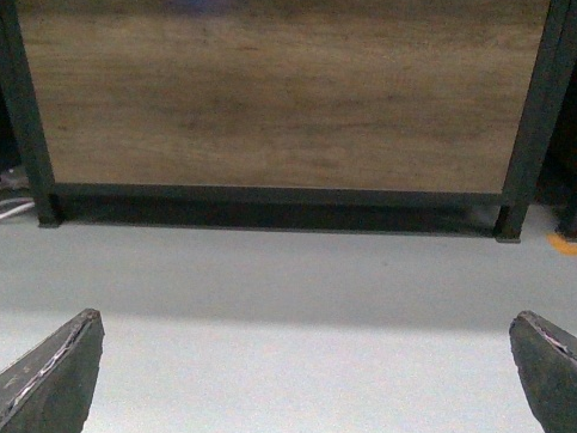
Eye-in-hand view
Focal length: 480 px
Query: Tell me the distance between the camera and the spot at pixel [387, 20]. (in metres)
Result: About 0.850m.
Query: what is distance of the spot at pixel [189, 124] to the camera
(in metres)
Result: About 0.963m.
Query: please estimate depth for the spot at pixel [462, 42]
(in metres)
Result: About 0.866m.
